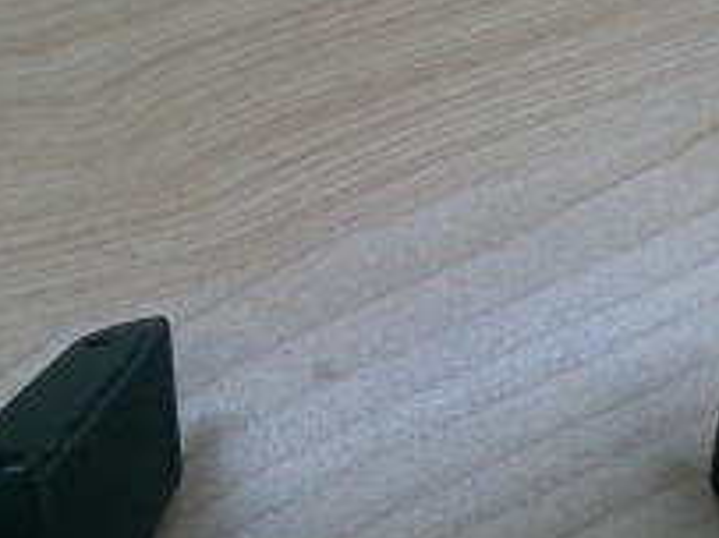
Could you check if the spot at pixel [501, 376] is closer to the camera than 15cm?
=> yes
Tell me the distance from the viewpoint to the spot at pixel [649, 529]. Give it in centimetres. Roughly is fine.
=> The camera is 10cm from the spot at pixel [649, 529].
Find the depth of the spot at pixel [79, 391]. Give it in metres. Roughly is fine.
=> 0.07m from the camera.
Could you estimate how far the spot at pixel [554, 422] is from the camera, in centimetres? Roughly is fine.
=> 11cm.
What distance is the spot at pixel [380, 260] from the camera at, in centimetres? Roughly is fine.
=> 12cm, roughly.
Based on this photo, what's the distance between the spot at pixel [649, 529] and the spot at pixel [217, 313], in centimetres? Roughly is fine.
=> I'd say 7cm.
